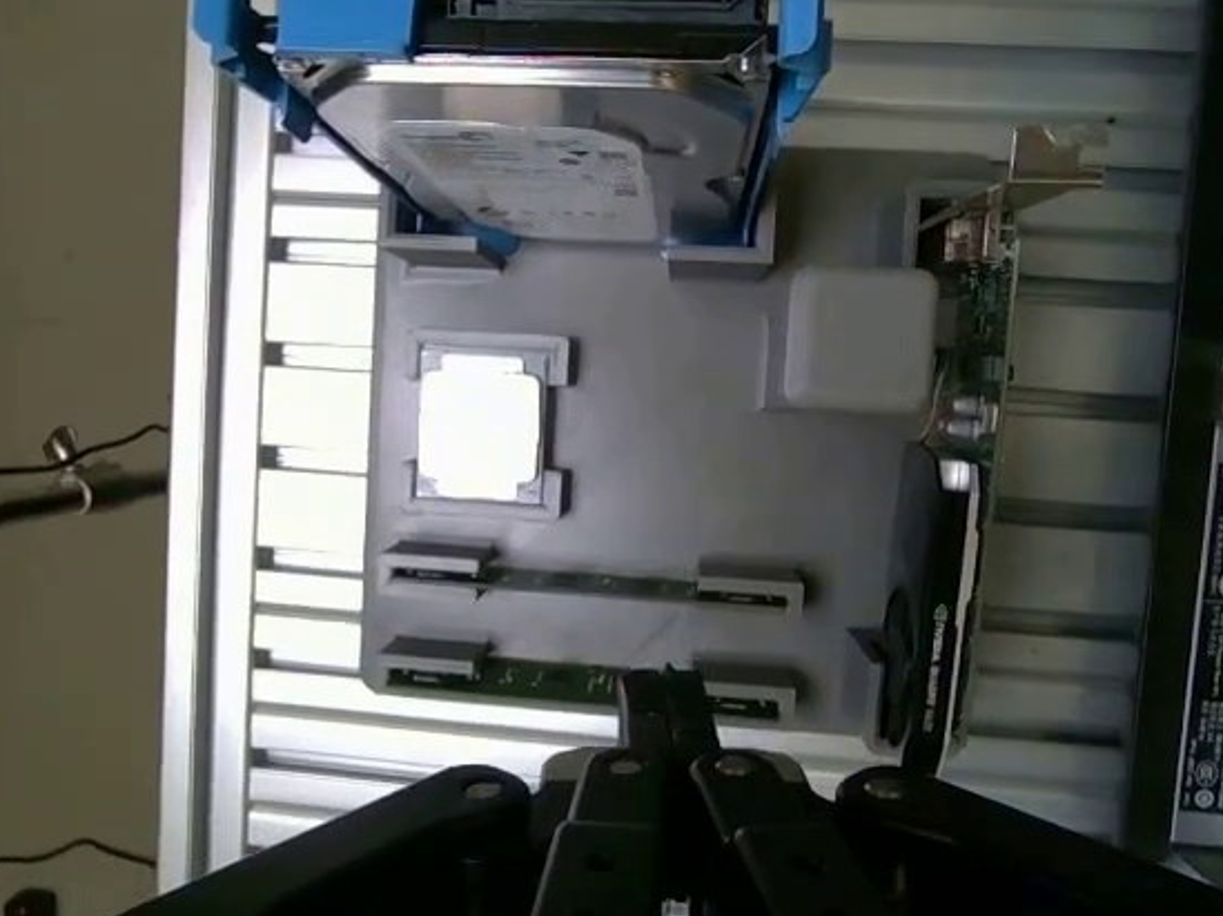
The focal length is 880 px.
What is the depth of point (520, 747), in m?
0.334
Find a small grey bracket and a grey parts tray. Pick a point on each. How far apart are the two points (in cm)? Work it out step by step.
Small grey bracket: pixel (736, 587), depth ≈ 29.3 cm
Grey parts tray: pixel (716, 527), depth ≈ 31.1 cm
Offset across the image ≈ 1.9 cm
Depth offset = 31.1 - 29.3 = 1.8 cm
Straight-line distance = √(offset across the image² + depth offset²) = √(1.9² + 1.8²) = 2.6 cm
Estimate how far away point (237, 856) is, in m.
0.347
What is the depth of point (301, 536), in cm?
33.7
